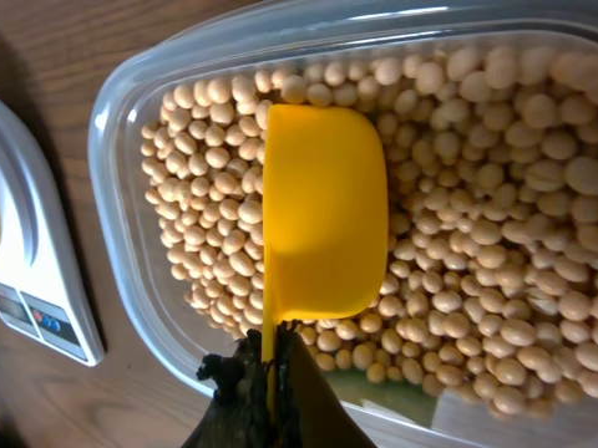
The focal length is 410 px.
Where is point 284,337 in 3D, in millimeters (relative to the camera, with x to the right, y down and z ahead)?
(-3, 24, 86)

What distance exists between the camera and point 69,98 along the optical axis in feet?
0.785

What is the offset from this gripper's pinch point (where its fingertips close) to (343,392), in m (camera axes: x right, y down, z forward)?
(0.023, 0.019, 0.034)

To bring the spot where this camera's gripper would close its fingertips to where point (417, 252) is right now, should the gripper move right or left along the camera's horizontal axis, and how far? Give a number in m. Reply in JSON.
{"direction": "right", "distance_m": 0.042}

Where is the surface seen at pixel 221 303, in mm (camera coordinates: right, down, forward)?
(-29, 29, 148)

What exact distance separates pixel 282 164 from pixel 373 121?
0.027 meters

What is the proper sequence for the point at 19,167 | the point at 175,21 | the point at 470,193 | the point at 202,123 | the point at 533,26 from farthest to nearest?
the point at 19,167 > the point at 175,21 > the point at 202,123 > the point at 470,193 > the point at 533,26

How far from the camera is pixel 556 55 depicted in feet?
0.266

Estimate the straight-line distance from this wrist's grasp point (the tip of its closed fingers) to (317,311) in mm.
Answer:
21

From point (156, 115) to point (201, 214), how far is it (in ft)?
0.122

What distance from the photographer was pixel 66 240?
0.910ft

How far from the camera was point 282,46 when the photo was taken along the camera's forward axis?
3.91 inches

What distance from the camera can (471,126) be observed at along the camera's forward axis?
0.096 m

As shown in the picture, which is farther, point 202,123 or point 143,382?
point 143,382

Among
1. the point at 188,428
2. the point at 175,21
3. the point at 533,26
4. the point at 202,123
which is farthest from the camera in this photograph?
the point at 188,428

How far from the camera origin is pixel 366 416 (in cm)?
12.2

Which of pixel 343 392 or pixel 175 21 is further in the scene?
pixel 175 21

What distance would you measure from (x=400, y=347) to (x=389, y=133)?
0.064 metres

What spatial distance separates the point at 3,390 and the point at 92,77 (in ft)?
1.602

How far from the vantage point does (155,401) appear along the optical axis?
1.016ft

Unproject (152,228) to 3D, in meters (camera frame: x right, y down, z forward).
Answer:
(-0.055, 0.002, 0.148)

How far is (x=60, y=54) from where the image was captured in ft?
0.752

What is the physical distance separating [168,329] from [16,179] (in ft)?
0.591

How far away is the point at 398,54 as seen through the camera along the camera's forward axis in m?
0.094

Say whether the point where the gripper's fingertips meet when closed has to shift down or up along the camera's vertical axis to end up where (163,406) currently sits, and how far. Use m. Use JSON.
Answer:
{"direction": "down", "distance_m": 0.108}

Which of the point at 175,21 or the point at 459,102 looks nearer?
the point at 459,102

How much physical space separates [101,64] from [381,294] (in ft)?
0.650
